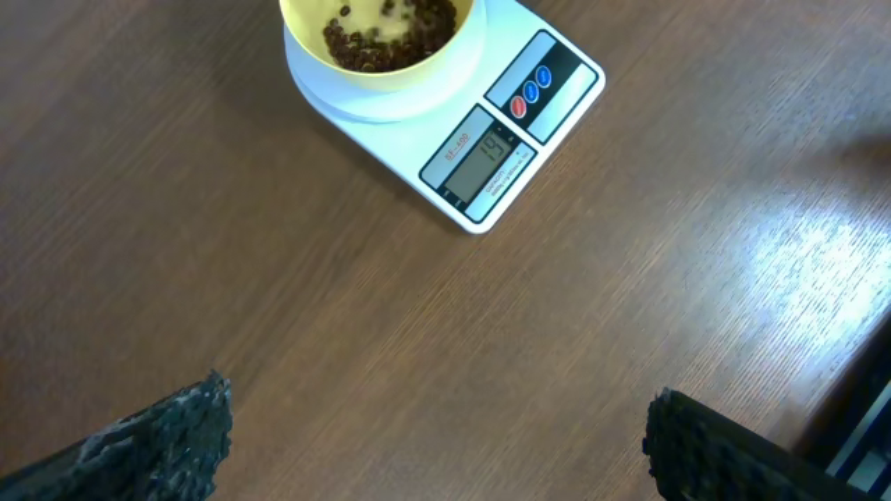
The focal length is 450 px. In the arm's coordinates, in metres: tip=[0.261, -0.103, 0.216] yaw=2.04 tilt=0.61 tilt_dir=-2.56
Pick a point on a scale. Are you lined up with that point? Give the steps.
Scale: pixel (465, 132)
Spot straight below the gripper: (468, 347)
Offset right in the image ≈ -0.002 m
Offset up in the image ≈ 0.148 m
Image right, in the arm's axes = (cos(yaw), sin(yaw)) = (cos(2.04), sin(2.04)) = (-0.452, 0.892)
Image up, in the arm's axes = (-sin(yaw), cos(yaw)) = (-0.892, -0.452)
Move = offset right · image right + offset up · image up = -0.002 · (-0.452, 0.892) + 0.148 · (-0.892, -0.452) = (-0.131, -0.069) m
New position = tip + move = (0.261, -0.103) + (-0.131, -0.069) = (0.130, -0.172) m
Length of the move = √((-0.131)² + (-0.069)²) = 0.148 m
Lined up (within 0.02 m)? 0.148 ≥ 0.02, so no
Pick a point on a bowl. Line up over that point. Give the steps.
Bowl: pixel (409, 77)
Spot straight below the gripper: (468, 347)
Offset right in the image ≈ -0.034 m
Offset up in the image ≈ 0.164 m
Image right, in the arm's axes = (cos(yaw), sin(yaw)) = (cos(2.04), sin(2.04)) = (-0.452, 0.892)
Image up, in the arm's axes = (-sin(yaw), cos(yaw)) = (-0.892, -0.452)
Move = offset right · image right + offset up · image up = -0.034 · (-0.452, 0.892) + 0.164 · (-0.892, -0.452) = (-0.131, -0.104) m
New position = tip + move = (0.261, -0.103) + (-0.131, -0.104) = (0.130, -0.207) m
Length of the move = √((-0.131)² + (-0.104)²) = 0.167 m
Lined up before the move (within 0.02 m)? 0.167 ≥ 0.02, so no
